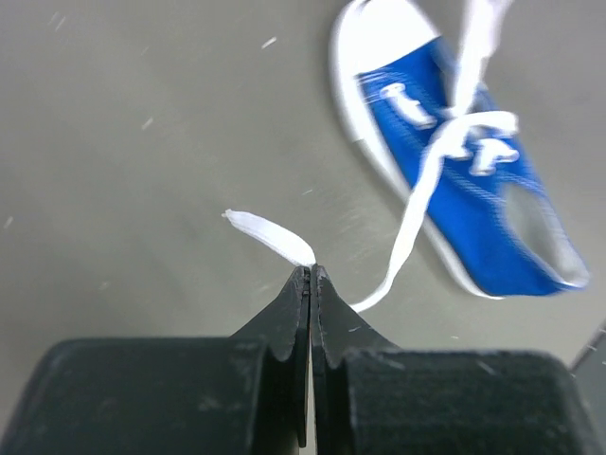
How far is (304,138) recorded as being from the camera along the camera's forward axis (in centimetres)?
28.1

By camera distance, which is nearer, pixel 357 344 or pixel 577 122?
pixel 357 344

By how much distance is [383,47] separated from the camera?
0.26 meters

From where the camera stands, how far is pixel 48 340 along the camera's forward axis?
22.8 centimetres

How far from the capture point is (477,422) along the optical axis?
29mm

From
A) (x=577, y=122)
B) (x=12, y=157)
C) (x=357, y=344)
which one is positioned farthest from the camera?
(x=577, y=122)

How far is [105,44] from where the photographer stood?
9.82 inches

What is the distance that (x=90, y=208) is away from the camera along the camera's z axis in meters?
0.24

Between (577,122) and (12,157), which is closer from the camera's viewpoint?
(12,157)

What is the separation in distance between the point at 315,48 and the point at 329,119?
0.189ft

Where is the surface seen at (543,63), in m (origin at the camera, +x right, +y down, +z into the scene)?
(0.225, -0.157, 0.348)

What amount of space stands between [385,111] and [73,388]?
0.864 feet

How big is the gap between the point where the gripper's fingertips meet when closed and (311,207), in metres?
0.13

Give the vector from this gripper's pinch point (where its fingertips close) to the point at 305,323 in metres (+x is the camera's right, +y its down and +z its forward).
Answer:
(-0.002, 0.004, -0.060)

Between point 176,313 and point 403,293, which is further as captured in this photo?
point 403,293

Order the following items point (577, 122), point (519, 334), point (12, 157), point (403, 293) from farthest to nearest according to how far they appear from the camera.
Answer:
point (577, 122)
point (519, 334)
point (403, 293)
point (12, 157)

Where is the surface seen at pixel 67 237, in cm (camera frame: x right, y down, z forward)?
(-15.4, 0.6, 23.5)

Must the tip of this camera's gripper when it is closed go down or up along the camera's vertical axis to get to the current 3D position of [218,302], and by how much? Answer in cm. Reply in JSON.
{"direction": "down", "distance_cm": 3.3}

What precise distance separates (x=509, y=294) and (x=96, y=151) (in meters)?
0.31

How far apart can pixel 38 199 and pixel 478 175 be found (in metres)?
0.29

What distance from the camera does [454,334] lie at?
0.994 ft

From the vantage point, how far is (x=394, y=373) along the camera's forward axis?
0.105 feet

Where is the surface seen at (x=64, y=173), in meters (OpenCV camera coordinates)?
(-0.158, -0.035, 0.237)

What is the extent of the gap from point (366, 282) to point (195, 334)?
130 mm

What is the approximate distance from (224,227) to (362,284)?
0.11 metres

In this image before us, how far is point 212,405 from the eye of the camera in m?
0.03

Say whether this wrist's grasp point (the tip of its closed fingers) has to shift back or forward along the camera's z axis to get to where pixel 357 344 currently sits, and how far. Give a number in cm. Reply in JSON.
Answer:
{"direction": "back", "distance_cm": 7.2}
